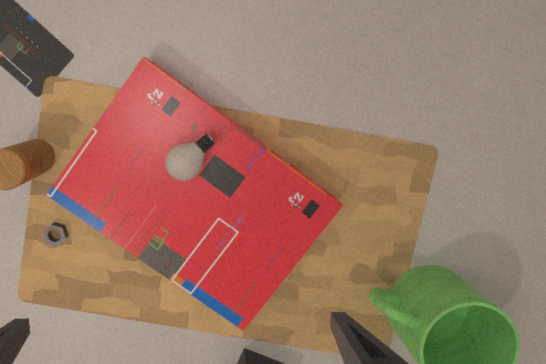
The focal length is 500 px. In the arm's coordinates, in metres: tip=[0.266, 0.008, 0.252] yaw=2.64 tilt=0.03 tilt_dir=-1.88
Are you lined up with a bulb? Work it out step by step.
Bulb: at (188, 157)
Going straight down, the gripper lands at: (207, 152)
Offset right in the picture ≈ -0.015 m
Offset up in the picture ≈ 0.001 m
Picture right, in the arm's axes = (cos(yaw), sin(yaw)) = (cos(2.64), sin(2.64)) = (-0.877, 0.481)
Picture up, in the arm's axes = (-sin(yaw), cos(yaw)) = (-0.481, -0.877)
Move = offset right × picture right + offset up × picture up = -0.015 × (-0.877, 0.481) + 0.001 × (-0.481, -0.877) = (0.013, -0.008) m
Goal = tip + move = (0.266, 0.008) + (0.013, -0.008) = (0.279, 0.000) m
Length of the move = √(0.013² + (-0.008)²) = 0.015 m
Lined up (within 0.02 m)? 0.015 < 0.02, so yes
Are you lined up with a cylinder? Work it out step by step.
Cylinder: at (18, 163)
Going straight down, the gripper lands at: (207, 152)
Offset right in the picture ≈ -0.150 m
Offset up in the picture ≈ 0.000 m
Picture right, in the arm's axes = (cos(yaw), sin(yaw)) = (cos(2.64), sin(2.64)) = (-0.877, 0.481)
Picture up, in the arm's axes = (-sin(yaw), cos(yaw)) = (-0.481, -0.877)
Move = offset right × picture right + offset up × picture up = -0.150 × (-0.877, 0.481) + 0.000 × (-0.481, -0.877) = (0.132, -0.072) m
Goal = tip + move = (0.266, 0.008) + (0.132, -0.072) = (0.398, -0.064) m
Length of the move = √(0.132² + (-0.072)²) = 0.150 m
Lined up (within 0.02 m)? 0.150 ≥ 0.02, so no
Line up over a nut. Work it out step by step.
Nut: at (51, 238)
Going straight down, the gripper lands at: (207, 152)
Offset right in the picture ≈ -0.153 m
Offset up in the picture ≈ -0.085 m
Picture right, in the arm's axes = (cos(yaw), sin(yaw)) = (cos(2.64), sin(2.64)) = (-0.877, 0.481)
Picture up, in the arm's axes = (-sin(yaw), cos(yaw)) = (-0.481, -0.877)
Move = offset right × picture right + offset up × picture up = -0.153 × (-0.877, 0.481) + (-0.085) × (-0.481, -0.877) = (0.175, 0.001) m
Goal = tip + move = (0.266, 0.008) + (0.175, 0.001) = (0.441, 0.009) m
Length of the move = √(0.175² + 0.001²) = 0.175 m
Lined up before the move (within 0.02 m)? 0.175 ≥ 0.02, so no
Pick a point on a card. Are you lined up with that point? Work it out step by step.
Card: at (19, 44)
Going straight down, the gripper lands at: (207, 152)
Offset right in the picture ≈ -0.172 m
Offset up in the picture ≈ 0.100 m
Picture right, in the arm's axes = (cos(yaw), sin(yaw)) = (cos(2.64), sin(2.64)) = (-0.877, 0.481)
Picture up, in the arm's axes = (-sin(yaw), cos(yaw)) = (-0.481, -0.877)
Move = offset right × picture right + offset up × picture up = -0.172 × (-0.877, 0.481) + 0.100 × (-0.481, -0.877) = (0.103, -0.170) m
Goal = tip + move = (0.266, 0.008) + (0.103, -0.170) = (0.369, -0.162) m
Length of the move = √(0.103² + (-0.170)²) = 0.199 m
Lined up (within 0.02 m)? 0.199 ≥ 0.02, so no
